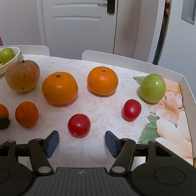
camera range to the apple at x=22, y=76: 204 millimetres.
gripper opening for the tomato at x=78, y=125: 31 millimetres.
the tomato at x=78, y=125 camera distance: 160 millimetres.
measured distance the apple at x=22, y=76 to the tomato at x=78, y=125: 135 millimetres.
